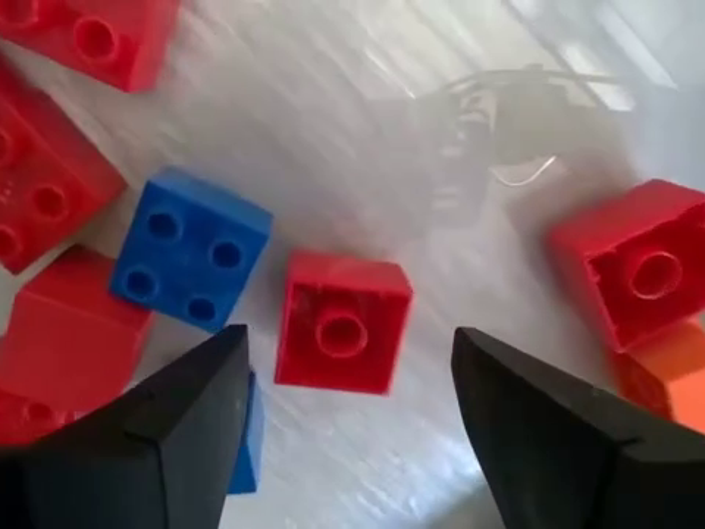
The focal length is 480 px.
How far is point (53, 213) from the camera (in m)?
0.112
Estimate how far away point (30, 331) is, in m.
0.116
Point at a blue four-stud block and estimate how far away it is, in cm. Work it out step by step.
Position in the image: (191, 252)
Endpoints: (130, 226), (252, 273)
Apparent size = sqrt((252 - 130)^2 + (273 - 226)^2) = 131 px
Physical size ≈ 3.2 cm
Depth = focal length * physical size / apparent size = 480 * 3.2 / 131 = 11.7 cm
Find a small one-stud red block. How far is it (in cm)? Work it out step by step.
Position in the image: (341, 324)
Endpoints: (283, 316), (404, 330)
Apparent size = sqrt((404 - 283)^2 + (330 - 316)^2) = 122 px
Physical size ≈ 3.2 cm
Depth = focal length * physical size / apparent size = 480 * 3.2 / 122 = 12.6 cm
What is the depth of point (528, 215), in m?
0.138
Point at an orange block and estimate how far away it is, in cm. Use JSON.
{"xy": [702, 385], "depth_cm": 12.6}
